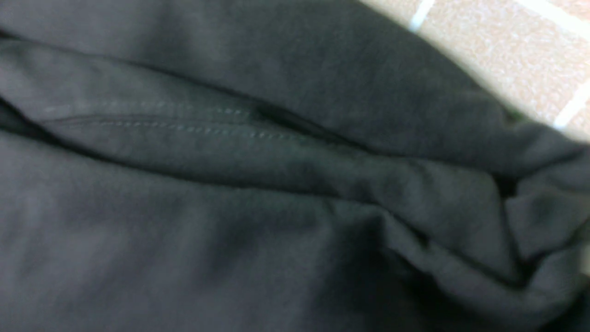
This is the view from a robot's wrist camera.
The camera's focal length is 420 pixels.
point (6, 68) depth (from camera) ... 16.8 cm
